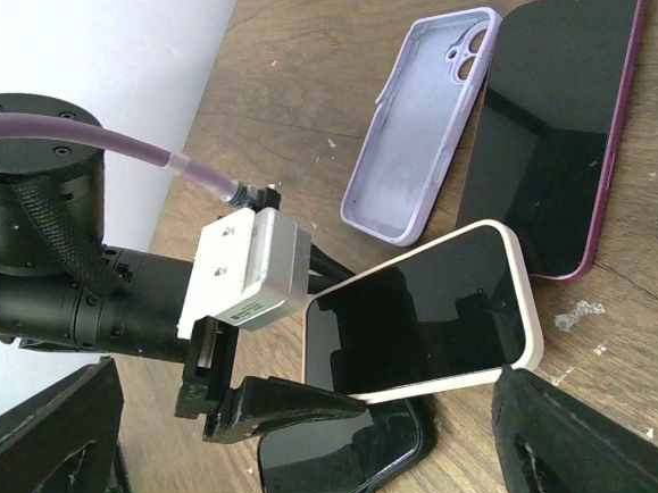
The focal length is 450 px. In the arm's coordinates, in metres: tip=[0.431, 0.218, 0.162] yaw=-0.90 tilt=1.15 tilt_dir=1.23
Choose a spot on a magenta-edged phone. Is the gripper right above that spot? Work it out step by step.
Magenta-edged phone: pixel (551, 120)
Going straight down, the gripper lands at: (590, 420)
Offset right in the image ≈ 0.022 m, after correcting for the viewing angle (in raw pixels, the point is left of the landing spot)
Offset up in the image ≈ 0.133 m
Image right, in the arm's axes = (cos(yaw), sin(yaw)) = (cos(-0.90), sin(-0.90)) = (0.622, -0.783)
Image up, in the arm's axes = (-sin(yaw), cos(yaw)) = (0.783, 0.622)
Move = offset right * image right + offset up * image up = 0.022 * (0.622, -0.783) + 0.133 * (0.783, 0.622) = (0.118, 0.066) m
Goal = tip + move = (0.431, 0.218) + (0.118, 0.066) = (0.549, 0.284) m
Length of the move = sqrt(0.118^2 + 0.066^2) = 0.135 m
Lined up (within 0.02 m)? 0.135 >= 0.02, so no
